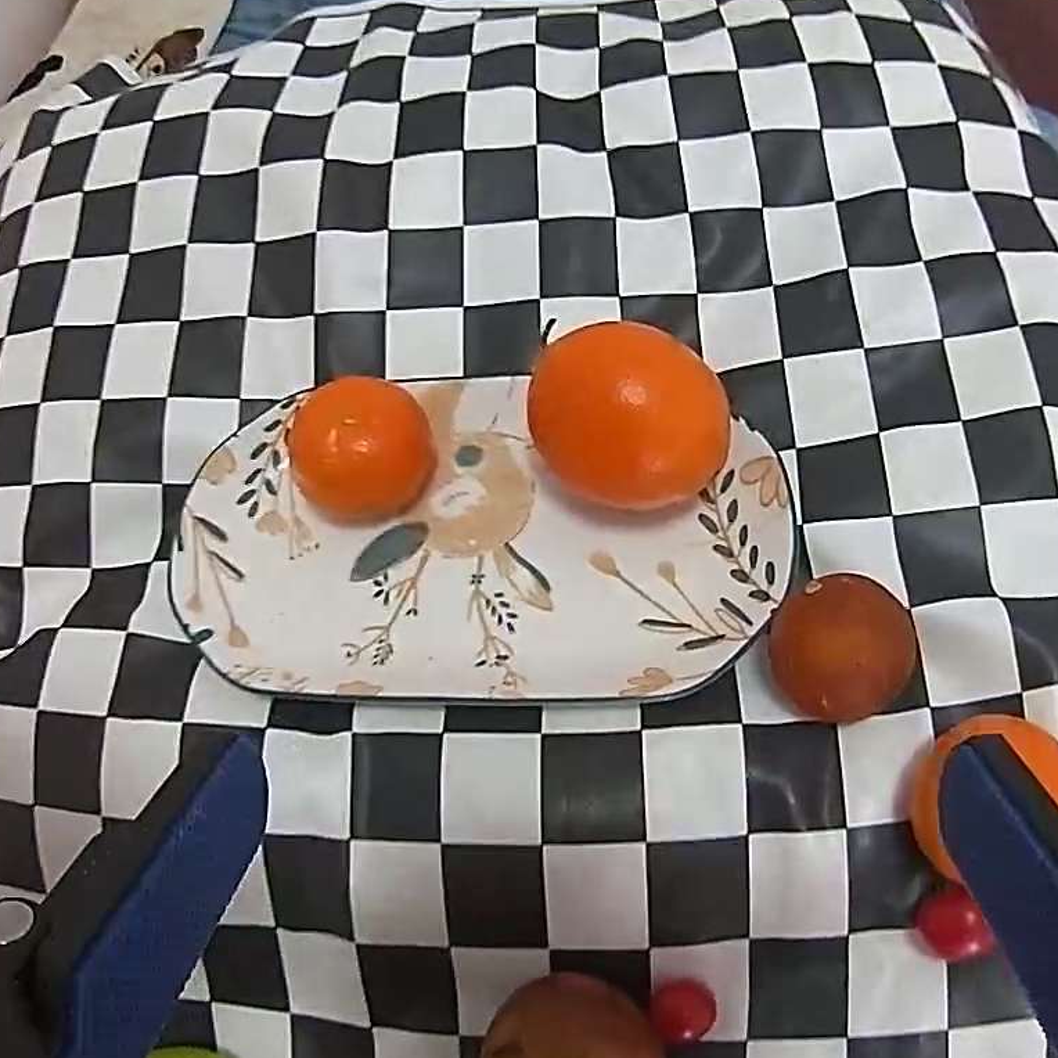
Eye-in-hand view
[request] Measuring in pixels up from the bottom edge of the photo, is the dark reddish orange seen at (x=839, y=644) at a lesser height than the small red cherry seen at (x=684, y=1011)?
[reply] no
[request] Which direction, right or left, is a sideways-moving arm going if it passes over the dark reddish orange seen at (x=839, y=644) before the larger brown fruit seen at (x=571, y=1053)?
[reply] left
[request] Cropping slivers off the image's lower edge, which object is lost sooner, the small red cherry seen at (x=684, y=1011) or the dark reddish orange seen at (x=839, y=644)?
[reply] the small red cherry
